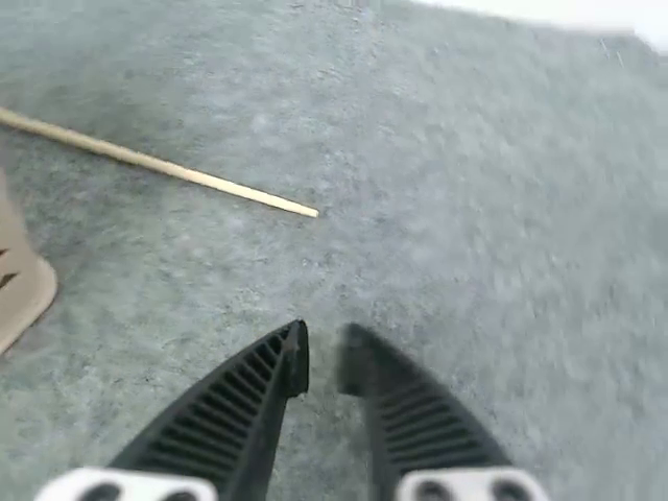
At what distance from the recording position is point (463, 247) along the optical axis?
0.959 feet

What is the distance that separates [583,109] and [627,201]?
104 millimetres

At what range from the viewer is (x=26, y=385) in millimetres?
193

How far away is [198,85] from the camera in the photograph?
31.5cm

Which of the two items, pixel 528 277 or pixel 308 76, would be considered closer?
pixel 528 277

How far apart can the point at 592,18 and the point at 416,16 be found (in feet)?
0.664

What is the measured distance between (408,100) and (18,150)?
0.256 metres

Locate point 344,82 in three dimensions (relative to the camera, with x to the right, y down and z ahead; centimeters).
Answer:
(0.1, -12.6, 35.3)

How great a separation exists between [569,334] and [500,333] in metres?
0.045

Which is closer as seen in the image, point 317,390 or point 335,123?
point 317,390

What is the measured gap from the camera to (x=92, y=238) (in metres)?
0.235

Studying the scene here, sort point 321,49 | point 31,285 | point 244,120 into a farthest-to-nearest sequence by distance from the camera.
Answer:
point 321,49 → point 244,120 → point 31,285

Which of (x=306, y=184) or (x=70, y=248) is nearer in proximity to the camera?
(x=70, y=248)

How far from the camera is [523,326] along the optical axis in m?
0.271

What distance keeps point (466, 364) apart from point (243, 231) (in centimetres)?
13.9

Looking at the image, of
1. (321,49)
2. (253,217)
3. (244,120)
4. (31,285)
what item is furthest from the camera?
(321,49)

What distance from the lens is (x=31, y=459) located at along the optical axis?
17.9 centimetres

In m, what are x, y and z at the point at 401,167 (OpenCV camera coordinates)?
(0.039, -0.057, 0.318)

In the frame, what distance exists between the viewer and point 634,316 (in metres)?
0.296

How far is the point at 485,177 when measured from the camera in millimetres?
333

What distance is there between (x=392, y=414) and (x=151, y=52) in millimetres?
315

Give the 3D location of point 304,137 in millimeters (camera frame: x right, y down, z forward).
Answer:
(-26, -75, 311)

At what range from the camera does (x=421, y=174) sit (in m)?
0.319
